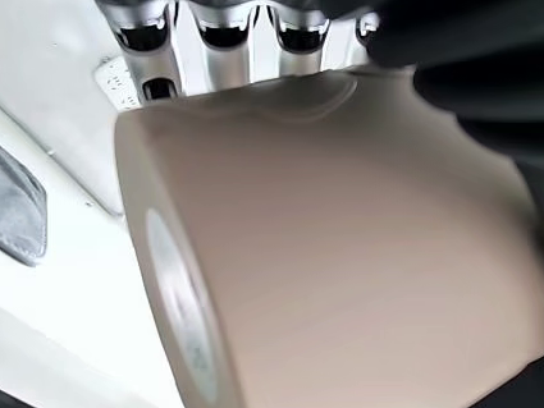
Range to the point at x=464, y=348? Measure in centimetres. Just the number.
8.2
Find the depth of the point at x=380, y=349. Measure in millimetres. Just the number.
77
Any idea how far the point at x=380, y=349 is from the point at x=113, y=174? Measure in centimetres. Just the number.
82.2
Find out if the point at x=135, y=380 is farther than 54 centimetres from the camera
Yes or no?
No
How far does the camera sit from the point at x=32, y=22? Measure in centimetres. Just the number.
68.4
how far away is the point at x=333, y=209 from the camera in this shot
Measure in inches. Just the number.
3.2
